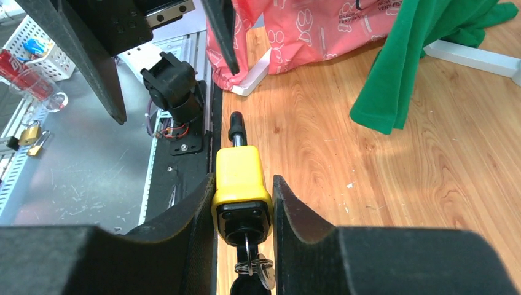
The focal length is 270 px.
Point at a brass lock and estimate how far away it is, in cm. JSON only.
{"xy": [29, 135], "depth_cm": 65.2}
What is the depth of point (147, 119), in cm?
60.3
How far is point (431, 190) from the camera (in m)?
0.400
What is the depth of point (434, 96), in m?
0.484
